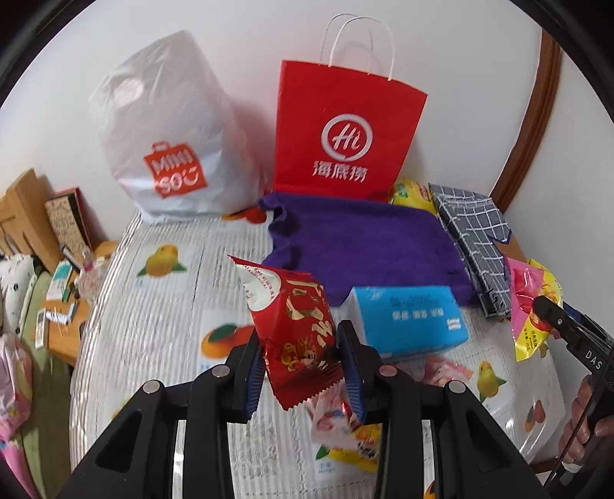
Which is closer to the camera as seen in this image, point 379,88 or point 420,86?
point 379,88

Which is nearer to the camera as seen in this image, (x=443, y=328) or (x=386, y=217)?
(x=443, y=328)

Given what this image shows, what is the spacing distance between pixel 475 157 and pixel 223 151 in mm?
637

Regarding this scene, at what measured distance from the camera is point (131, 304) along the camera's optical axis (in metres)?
0.27

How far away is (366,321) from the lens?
0.788 feet

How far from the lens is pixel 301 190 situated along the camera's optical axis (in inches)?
16.23

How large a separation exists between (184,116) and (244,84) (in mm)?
190

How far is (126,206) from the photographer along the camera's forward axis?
492 mm

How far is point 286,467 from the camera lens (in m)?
0.18

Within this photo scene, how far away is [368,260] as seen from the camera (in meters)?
0.37

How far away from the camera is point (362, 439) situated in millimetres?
179

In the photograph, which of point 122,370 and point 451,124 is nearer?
point 122,370

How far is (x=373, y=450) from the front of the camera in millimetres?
169

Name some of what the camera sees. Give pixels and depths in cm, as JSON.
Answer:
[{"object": "red packet", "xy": [297, 330], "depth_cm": 9.7}, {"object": "table", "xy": [161, 307], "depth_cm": 27.5}]

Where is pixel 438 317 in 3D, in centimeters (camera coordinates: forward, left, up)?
(25.1, -16.5, -6.2)

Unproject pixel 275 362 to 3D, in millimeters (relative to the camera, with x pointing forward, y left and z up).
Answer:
(91, 11, -39)

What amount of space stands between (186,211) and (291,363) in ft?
1.18

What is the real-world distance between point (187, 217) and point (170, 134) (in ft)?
0.54
